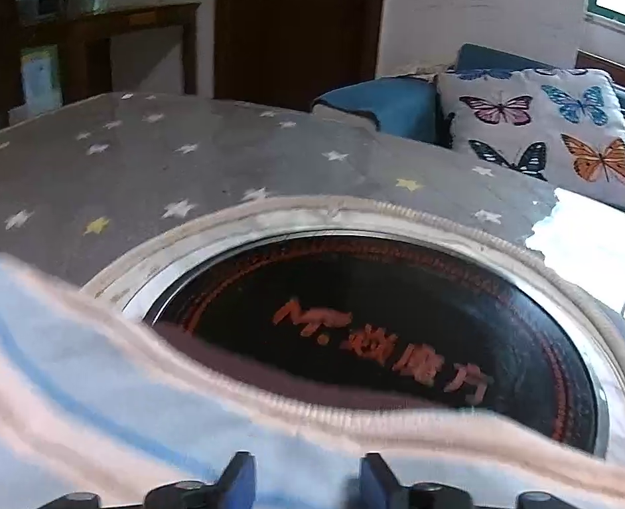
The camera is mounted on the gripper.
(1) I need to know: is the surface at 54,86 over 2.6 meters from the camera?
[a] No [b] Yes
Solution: [b]
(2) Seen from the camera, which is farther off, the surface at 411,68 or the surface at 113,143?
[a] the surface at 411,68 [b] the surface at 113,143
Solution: [a]
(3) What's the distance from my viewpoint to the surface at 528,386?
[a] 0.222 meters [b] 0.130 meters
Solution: [a]
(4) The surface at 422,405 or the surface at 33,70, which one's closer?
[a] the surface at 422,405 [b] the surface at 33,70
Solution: [a]
